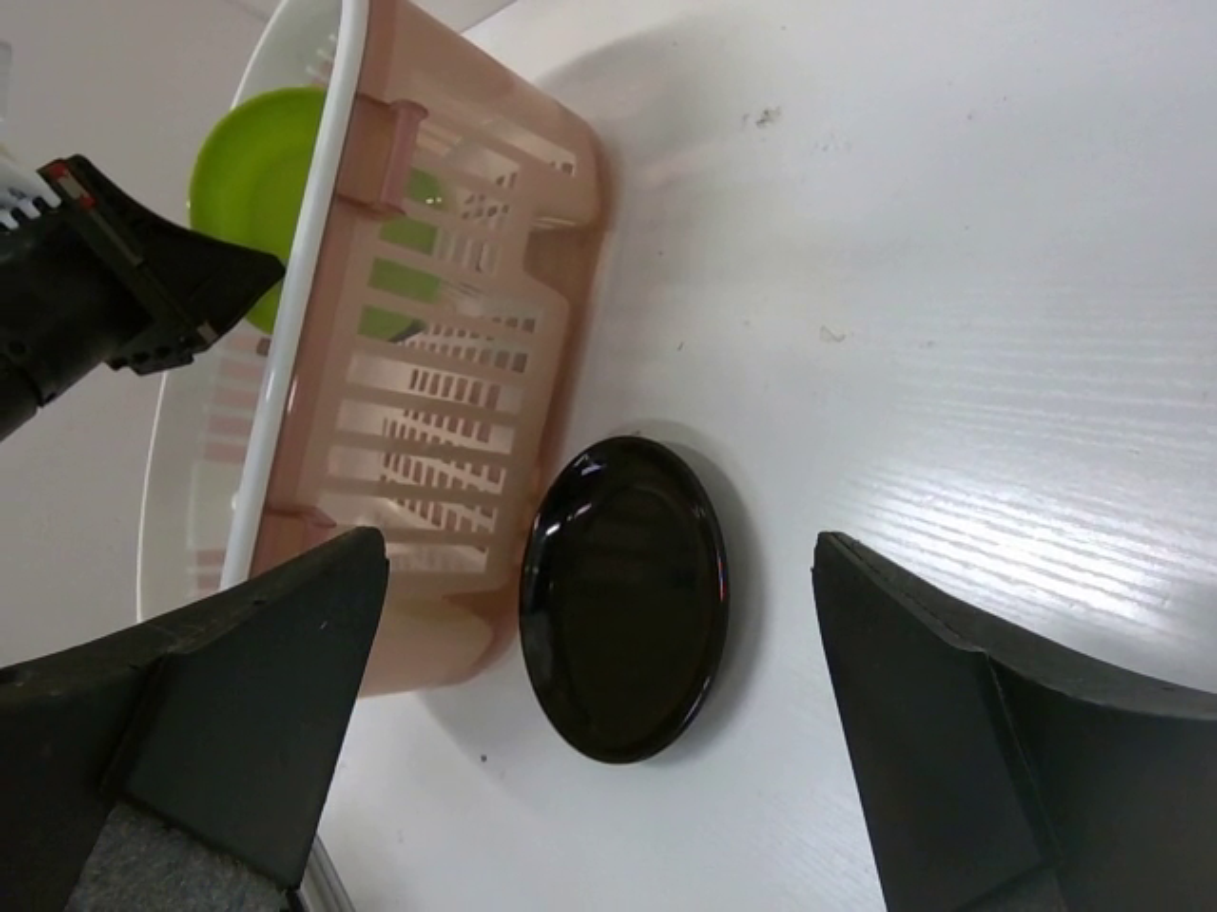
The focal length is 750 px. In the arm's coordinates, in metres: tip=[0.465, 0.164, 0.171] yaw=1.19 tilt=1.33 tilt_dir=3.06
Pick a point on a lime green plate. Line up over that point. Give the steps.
Lime green plate: pixel (251, 170)
Going straight down, the gripper lands at: (960, 603)
Gap right in the image ≈ -0.285 m
Gap up in the image ≈ 0.251 m
Image right, in the arm's axes = (cos(yaw), sin(yaw)) = (cos(1.19), sin(1.19)) = (0.372, 0.928)
Image up, in the arm's axes = (-sin(yaw), cos(yaw)) = (-0.928, 0.372)
Move = gap right · image right + gap up · image up = -0.285 · (0.372, 0.928) + 0.251 · (-0.928, 0.372) = (-0.339, -0.171) m
Target = tip + move = (0.465, 0.164) + (-0.339, -0.171) = (0.126, -0.007) m
Length of the move = √((-0.339)² + (-0.171)²) = 0.380 m
Lined up to begin with (within 0.02 m)? 0.380 ≥ 0.02, so no
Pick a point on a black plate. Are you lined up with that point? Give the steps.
Black plate: pixel (622, 588)
Going straight down, the gripper lands at: (960, 603)
Gap right in the image ≈ -0.160 m
Gap up in the image ≈ 0.021 m
Image right, in the arm's axes = (cos(yaw), sin(yaw)) = (cos(1.19), sin(1.19)) = (0.372, 0.928)
Image up, in the arm's axes = (-sin(yaw), cos(yaw)) = (-0.928, 0.372)
Move = gap right · image right + gap up · image up = -0.160 · (0.372, 0.928) + 0.021 · (-0.928, 0.372) = (-0.079, -0.141) m
Target = tip + move = (0.465, 0.164) + (-0.079, -0.141) = (0.386, 0.023) m
Length of the move = √((-0.079)² + (-0.141)²) = 0.162 m
Lined up (within 0.02 m)? 0.162 ≥ 0.02, so no
